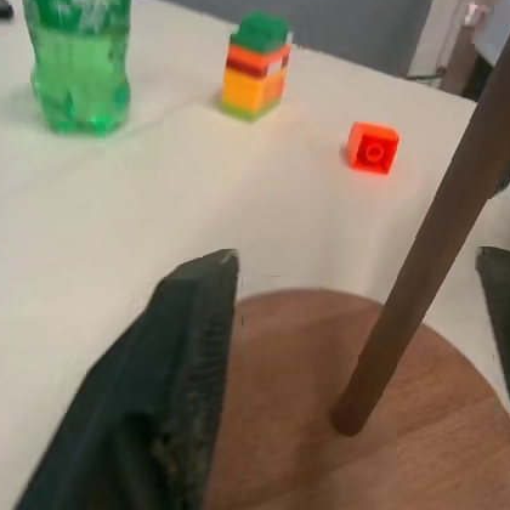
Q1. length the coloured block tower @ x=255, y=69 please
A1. 8.8 cm

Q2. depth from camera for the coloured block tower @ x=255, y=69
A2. 37.2 cm

